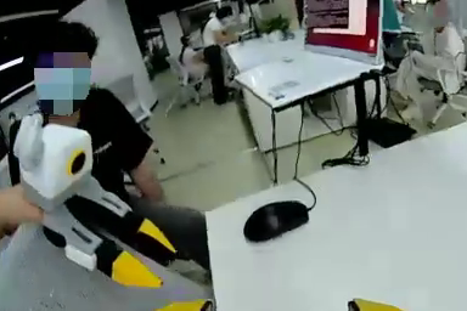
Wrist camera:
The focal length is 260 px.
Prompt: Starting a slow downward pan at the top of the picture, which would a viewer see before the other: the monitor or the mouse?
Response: the monitor

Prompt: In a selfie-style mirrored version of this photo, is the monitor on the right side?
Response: no

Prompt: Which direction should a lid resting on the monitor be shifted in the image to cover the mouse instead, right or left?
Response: left

